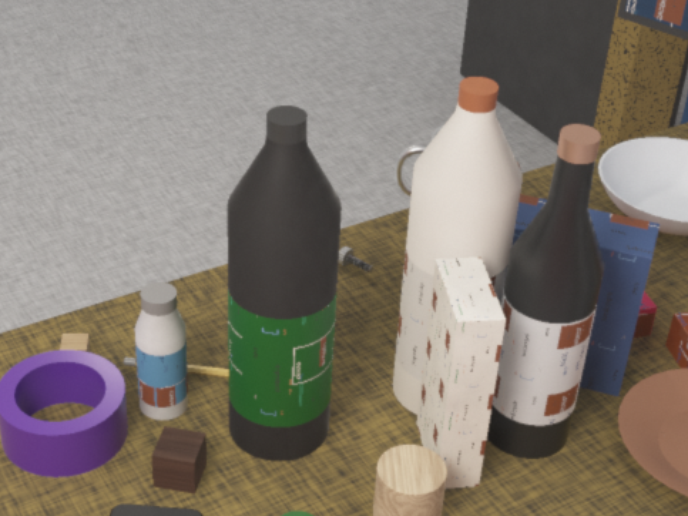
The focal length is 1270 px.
Q1. How much distance separates the camera from the bottle at 455,218 (mm)? Leave out the unit.
A1. 1003

Q2. How much distance separates the camera from the surface at 668,339 (mm)? Leave out the unit.
A2. 1221

Q3. How much distance separates the camera from the surface at 519,150 (mm)? Leave out the unit.
A3. 2709

